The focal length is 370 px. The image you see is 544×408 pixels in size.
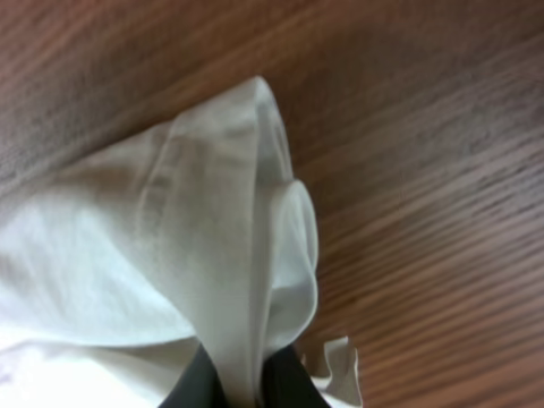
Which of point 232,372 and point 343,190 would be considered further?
point 343,190

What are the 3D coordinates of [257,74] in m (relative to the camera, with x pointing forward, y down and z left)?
(0.133, -0.047, 0.005)

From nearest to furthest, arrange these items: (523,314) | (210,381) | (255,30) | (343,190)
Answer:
1. (210,381)
2. (255,30)
3. (343,190)
4. (523,314)

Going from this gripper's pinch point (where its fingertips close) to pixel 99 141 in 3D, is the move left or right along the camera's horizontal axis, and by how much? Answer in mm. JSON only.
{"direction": "left", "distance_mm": 62}

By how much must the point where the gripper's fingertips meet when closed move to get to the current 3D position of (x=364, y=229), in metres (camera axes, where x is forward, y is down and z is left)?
(0.064, -0.024, -0.045)

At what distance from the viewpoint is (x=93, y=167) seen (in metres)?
0.142

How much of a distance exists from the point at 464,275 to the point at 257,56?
0.429ft

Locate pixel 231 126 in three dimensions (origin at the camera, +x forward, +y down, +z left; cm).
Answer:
(13.6, -2.9, 1.5)

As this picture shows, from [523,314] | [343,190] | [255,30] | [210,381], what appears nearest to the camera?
[210,381]

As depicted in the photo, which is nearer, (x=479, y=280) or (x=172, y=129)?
(x=172, y=129)

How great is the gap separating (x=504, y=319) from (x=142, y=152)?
7.16 inches

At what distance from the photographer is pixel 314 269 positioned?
16.5 cm

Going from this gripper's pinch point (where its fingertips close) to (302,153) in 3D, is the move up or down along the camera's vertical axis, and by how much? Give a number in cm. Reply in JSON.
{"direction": "up", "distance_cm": 5.4}

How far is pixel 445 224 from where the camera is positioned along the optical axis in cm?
16.0

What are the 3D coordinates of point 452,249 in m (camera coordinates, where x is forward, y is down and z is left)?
(0.164, 0.020, -0.078)

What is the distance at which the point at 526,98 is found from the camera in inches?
5.52

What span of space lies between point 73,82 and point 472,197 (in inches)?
6.42

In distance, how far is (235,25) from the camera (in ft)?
0.415

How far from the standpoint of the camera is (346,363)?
18.6 centimetres

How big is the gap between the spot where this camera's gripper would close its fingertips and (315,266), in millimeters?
75

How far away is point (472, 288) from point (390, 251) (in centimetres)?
4.5

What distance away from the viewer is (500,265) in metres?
0.168

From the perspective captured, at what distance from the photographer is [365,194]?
0.501 feet

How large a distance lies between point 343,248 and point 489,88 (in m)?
0.082

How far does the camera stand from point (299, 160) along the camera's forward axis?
0.478 feet

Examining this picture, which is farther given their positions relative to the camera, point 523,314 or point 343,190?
point 523,314

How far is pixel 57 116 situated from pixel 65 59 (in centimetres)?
2.1
